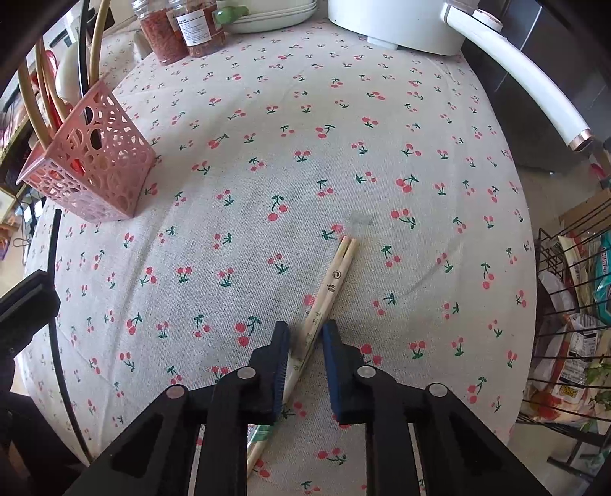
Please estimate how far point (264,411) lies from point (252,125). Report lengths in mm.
About 194 millimeters.
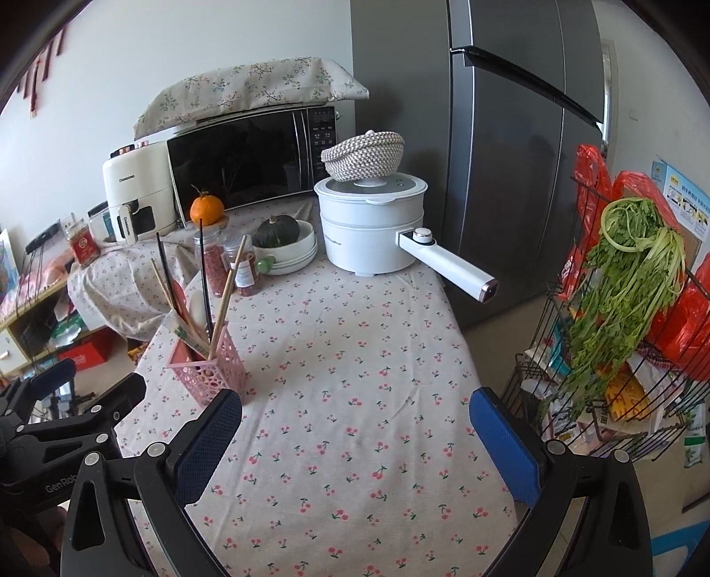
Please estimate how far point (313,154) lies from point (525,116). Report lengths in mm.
About 562 millimeters.
